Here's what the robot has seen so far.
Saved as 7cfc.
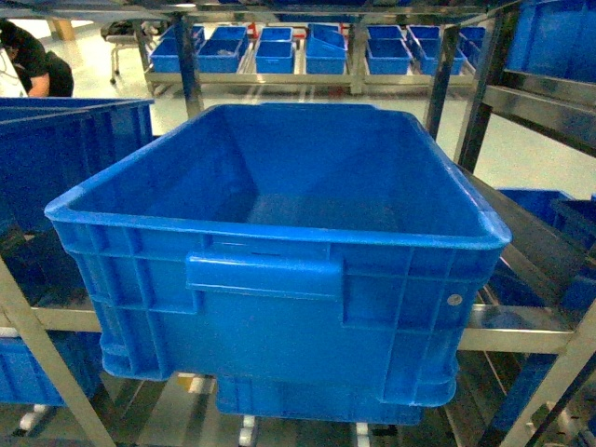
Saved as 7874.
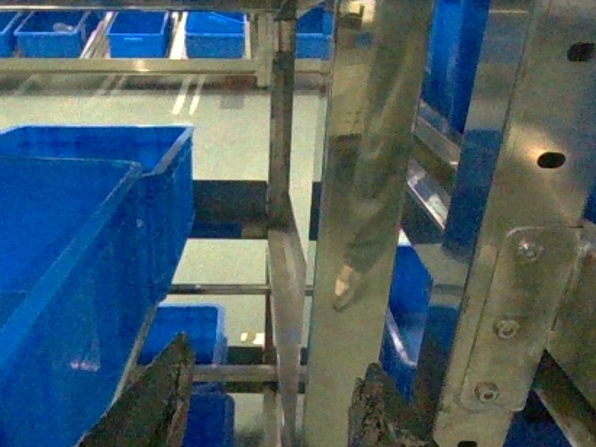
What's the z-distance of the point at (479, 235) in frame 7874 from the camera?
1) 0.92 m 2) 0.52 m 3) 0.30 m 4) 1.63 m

3

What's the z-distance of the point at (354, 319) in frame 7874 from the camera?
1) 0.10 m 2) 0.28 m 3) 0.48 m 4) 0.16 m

2

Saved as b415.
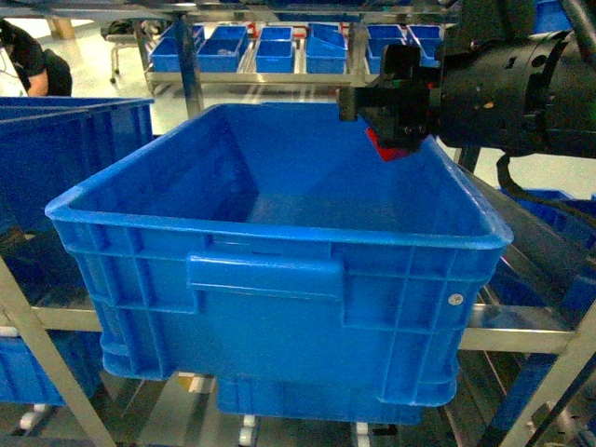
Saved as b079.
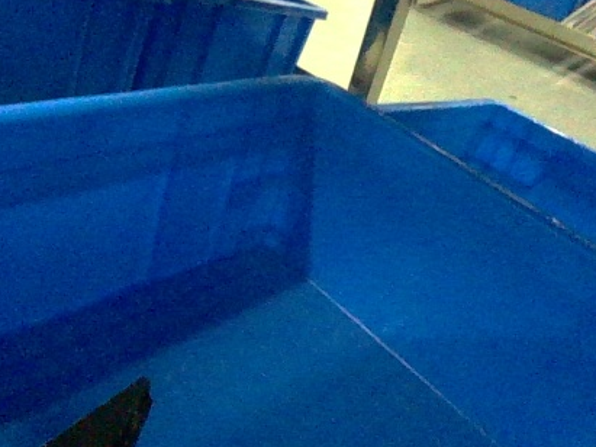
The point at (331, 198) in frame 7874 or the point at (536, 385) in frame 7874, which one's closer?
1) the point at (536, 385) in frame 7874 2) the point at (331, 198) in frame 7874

2

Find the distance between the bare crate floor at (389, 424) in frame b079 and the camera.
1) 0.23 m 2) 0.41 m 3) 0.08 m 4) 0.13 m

2

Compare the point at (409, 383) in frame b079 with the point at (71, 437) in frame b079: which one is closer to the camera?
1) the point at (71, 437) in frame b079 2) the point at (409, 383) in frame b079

1

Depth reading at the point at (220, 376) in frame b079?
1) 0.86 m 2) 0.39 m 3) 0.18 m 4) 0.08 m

2

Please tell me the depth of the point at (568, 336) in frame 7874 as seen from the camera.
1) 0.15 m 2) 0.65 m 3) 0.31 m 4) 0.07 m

3

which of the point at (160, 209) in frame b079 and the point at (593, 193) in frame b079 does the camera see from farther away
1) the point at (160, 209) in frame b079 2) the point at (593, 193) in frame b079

2

